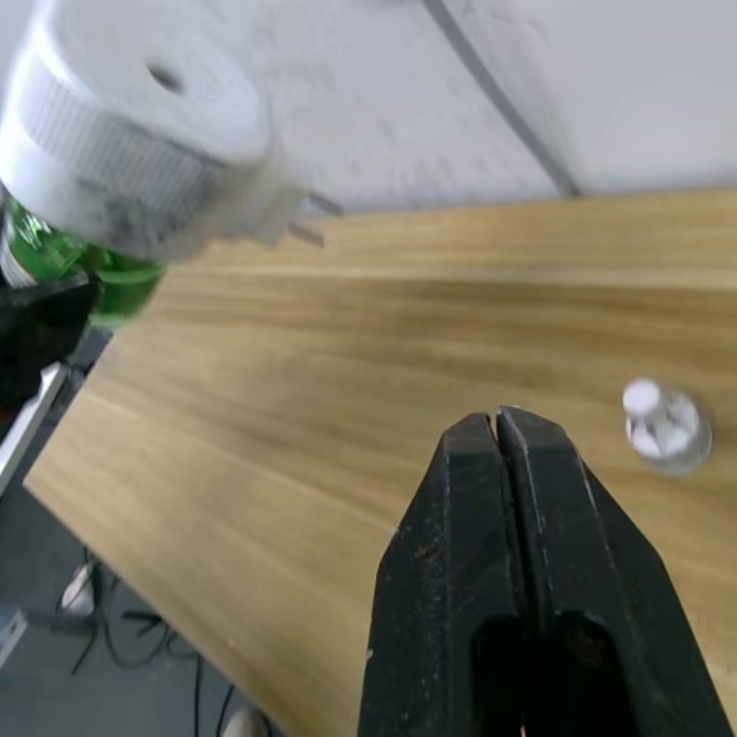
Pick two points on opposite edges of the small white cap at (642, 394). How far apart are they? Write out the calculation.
Actual size ≈ 1.3 cm
Endpoints: (642, 380), (642, 418)
Size in pixels = 418 - 380 = 38 px
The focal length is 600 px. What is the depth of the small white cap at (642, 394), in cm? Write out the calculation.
Depth = focal length × actual size / size in pixels = 600 × 1.3 / 38 = 20.5 cm
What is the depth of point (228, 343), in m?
0.506
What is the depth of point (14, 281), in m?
0.194
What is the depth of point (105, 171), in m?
0.142
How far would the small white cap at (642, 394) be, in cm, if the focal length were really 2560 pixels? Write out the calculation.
Depth = focal length × actual size / size in pixels = 2560 × 1.3 / 38 = 87.6 cm
